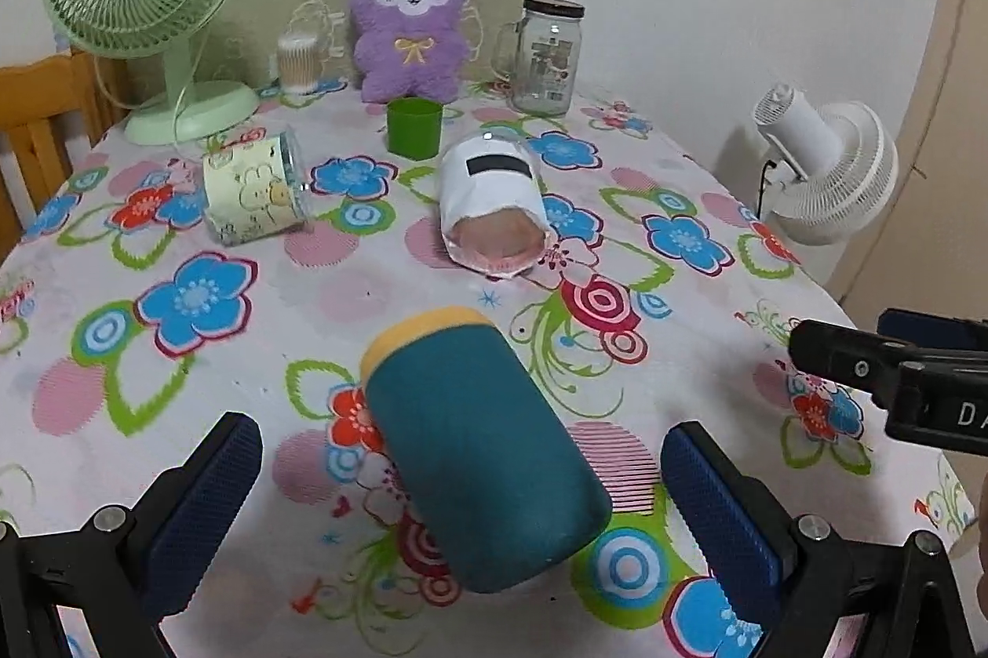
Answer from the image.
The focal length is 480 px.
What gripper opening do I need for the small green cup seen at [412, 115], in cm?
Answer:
4.9 centimetres.
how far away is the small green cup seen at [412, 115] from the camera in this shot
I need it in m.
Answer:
0.407 metres.
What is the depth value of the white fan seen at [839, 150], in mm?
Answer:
602 millimetres.
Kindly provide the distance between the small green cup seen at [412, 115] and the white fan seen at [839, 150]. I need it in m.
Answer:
0.710 metres.
